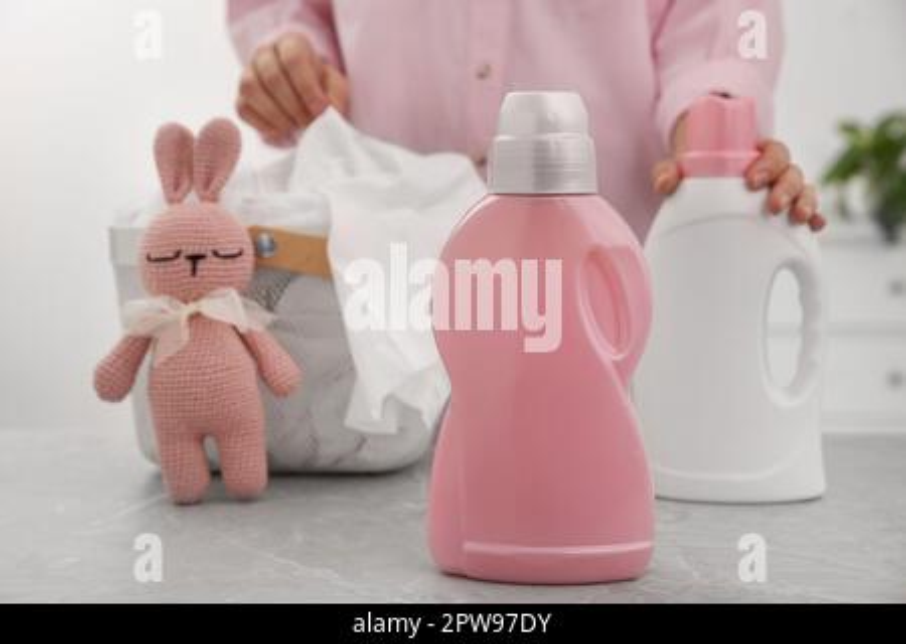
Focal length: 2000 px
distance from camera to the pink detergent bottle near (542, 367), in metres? It's about 1.097 metres away.
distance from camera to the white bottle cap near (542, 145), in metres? It's about 1.108 metres away.
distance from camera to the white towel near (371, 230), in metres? It's about 1.366 metres away.
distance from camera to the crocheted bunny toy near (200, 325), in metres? It's about 1.324 metres away.
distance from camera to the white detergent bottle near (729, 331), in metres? It's about 1.304 metres away.
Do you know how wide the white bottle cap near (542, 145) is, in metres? Just about 0.058 metres.
